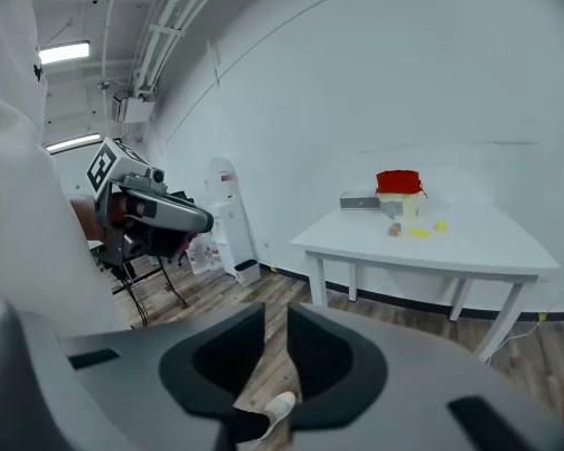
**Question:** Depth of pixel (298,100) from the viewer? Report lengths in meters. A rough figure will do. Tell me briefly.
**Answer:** Measured from the camera, pixel (298,100) is 0.95 m away.

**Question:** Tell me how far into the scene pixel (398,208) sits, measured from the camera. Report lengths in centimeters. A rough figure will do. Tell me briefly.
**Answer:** Pixel (398,208) is at a depth of 60 cm.

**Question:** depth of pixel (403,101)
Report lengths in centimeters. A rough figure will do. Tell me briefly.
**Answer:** The estimated depth of pixel (403,101) from the camera is 62 cm.

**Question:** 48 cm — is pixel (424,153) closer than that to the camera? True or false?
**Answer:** false

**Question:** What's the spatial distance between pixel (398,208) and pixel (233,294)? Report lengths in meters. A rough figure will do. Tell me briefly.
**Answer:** Pixel (233,294) lies at a distance from pixel (398,208) of about 1.45 m.

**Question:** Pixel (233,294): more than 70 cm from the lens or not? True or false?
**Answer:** true

